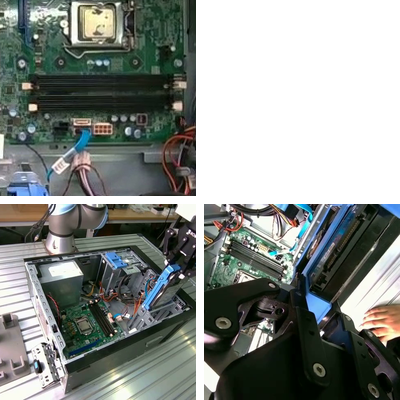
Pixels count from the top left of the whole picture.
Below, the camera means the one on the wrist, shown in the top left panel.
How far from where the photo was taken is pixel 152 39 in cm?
42.8

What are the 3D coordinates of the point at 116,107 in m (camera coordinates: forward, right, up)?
(0.412, 0.017, -0.010)

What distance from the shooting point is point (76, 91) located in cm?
40.4

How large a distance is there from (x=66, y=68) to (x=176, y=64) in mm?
112

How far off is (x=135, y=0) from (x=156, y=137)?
14.0 cm

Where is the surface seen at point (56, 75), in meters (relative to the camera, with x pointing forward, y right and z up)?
(0.399, -0.042, 0.022)

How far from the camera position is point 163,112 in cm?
42.6

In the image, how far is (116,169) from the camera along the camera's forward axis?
0.423 meters

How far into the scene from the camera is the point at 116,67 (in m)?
0.419

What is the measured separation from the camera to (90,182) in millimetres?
413

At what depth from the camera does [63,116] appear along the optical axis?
1.318 feet

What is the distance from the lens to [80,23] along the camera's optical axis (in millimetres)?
410

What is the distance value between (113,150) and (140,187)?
4.9 cm

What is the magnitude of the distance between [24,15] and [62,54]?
0.176 ft

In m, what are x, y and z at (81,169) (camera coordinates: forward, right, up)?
(0.401, -0.017, -0.071)

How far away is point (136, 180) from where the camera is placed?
42.8cm
